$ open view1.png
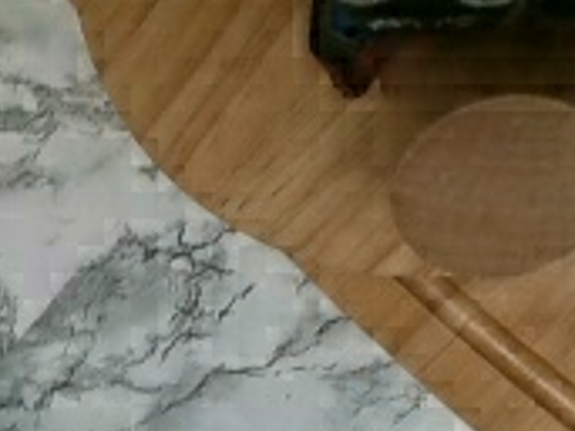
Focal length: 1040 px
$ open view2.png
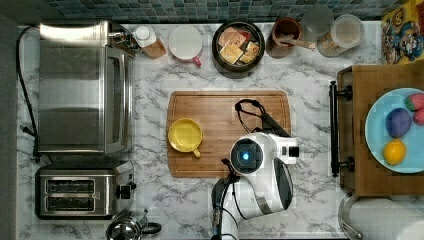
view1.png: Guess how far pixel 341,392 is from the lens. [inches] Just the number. 11.2
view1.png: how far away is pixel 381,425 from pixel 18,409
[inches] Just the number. 4.2
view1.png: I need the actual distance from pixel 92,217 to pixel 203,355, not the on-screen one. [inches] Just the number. 2.0
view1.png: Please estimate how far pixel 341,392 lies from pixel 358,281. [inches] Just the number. 1.5
